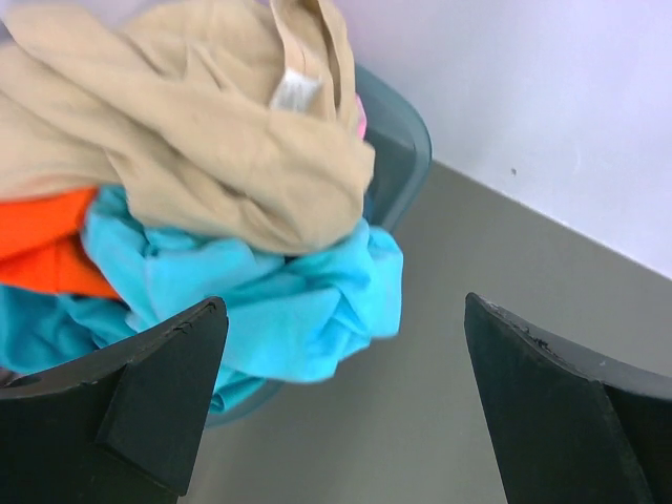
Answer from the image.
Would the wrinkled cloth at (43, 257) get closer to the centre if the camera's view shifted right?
no

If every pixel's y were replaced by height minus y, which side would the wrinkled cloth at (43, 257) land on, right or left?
left

